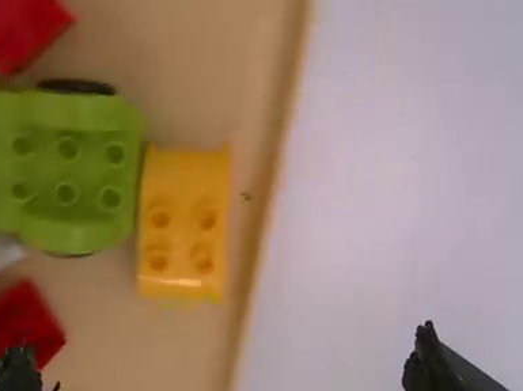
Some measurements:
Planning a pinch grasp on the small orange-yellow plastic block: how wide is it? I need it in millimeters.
about 31 millimetres
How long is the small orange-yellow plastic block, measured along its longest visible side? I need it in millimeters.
about 55 millimetres
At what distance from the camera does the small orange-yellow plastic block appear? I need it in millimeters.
about 191 millimetres
